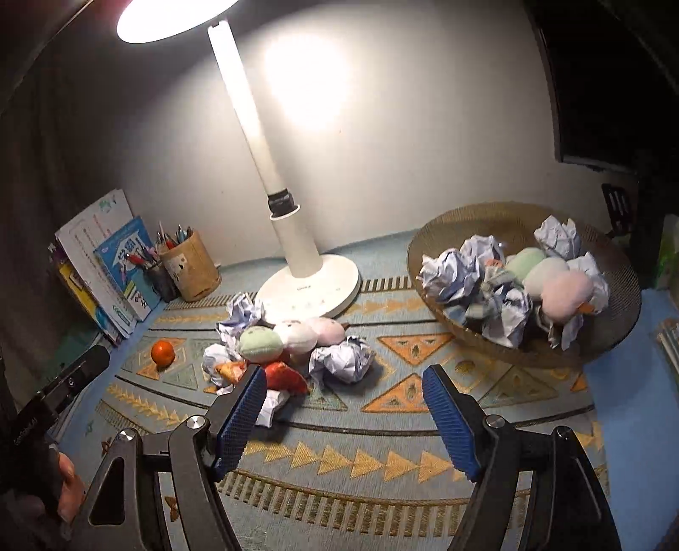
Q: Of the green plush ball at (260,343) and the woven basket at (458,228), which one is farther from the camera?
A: The woven basket.
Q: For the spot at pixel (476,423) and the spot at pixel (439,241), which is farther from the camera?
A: The spot at pixel (439,241).
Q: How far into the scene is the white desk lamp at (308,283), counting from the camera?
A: 374 millimeters.
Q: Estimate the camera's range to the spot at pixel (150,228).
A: 487 millimeters.
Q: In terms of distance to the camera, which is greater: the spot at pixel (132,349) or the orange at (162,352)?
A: The spot at pixel (132,349).
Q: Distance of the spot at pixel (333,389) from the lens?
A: 248 millimeters.
